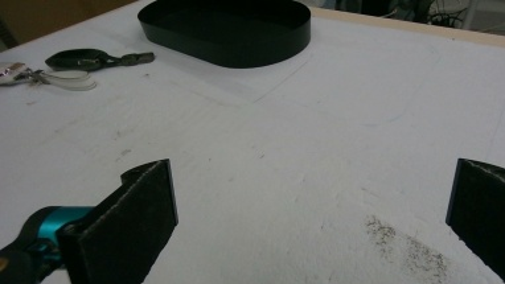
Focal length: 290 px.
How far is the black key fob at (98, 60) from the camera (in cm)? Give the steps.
Physical span ≈ 15.3 cm
Opposite edges: (45, 60), (152, 60)
Span in the image = 152 - 45 = 107 px
Depth = focal length · physical span / span in the image = 290 · 15.3 / 107 = 41.5 cm
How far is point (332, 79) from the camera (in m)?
0.309
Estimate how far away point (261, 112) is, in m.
0.280
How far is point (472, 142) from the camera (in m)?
0.226
